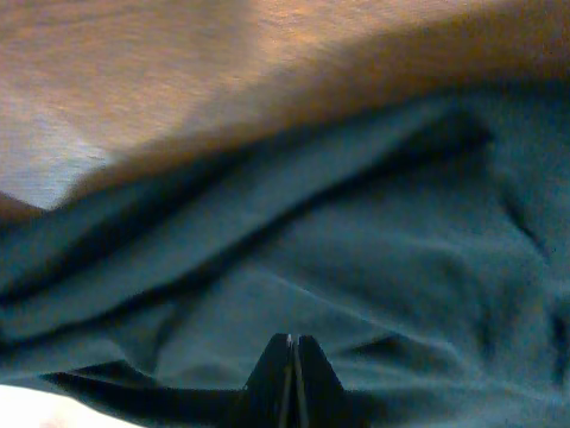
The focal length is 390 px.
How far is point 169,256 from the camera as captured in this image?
0.504 ft

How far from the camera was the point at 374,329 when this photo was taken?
15.1 cm

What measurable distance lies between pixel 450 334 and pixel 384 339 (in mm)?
29

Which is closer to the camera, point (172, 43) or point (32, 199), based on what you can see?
point (172, 43)

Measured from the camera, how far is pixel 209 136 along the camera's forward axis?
0.491 feet

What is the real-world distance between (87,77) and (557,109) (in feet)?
0.53

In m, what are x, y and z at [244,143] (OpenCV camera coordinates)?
(-0.015, -0.027, 0.147)

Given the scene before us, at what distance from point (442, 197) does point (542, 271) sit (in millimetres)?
46

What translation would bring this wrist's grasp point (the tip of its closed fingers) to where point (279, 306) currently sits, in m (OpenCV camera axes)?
(-0.004, 0.002, 0.057)

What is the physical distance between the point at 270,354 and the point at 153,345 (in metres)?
0.12

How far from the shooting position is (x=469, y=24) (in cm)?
10.6

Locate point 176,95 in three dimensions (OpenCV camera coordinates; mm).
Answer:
(-41, -44, 145)

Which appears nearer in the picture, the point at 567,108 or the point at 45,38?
the point at 567,108

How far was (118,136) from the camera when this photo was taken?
0.16 metres

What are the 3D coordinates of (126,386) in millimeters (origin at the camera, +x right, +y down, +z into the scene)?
(-96, 104, 233)

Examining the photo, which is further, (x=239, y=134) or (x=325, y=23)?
(x=239, y=134)

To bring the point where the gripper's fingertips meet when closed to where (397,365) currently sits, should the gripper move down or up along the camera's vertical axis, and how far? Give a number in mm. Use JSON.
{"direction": "down", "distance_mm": 28}

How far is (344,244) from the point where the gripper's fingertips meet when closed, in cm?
4.7

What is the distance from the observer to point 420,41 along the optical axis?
0.11m

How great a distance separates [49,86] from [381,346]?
0.574 feet

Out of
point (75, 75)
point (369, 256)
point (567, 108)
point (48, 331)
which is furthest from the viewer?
point (48, 331)

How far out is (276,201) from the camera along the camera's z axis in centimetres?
13.1

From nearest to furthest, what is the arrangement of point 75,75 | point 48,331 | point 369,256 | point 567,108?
point 567,108 < point 369,256 < point 75,75 < point 48,331

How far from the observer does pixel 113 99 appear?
0.505ft

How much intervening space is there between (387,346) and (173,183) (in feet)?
0.36

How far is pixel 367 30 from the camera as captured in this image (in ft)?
0.38

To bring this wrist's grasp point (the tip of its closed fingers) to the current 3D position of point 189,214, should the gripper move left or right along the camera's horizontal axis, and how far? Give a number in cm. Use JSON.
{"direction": "left", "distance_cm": 3.7}
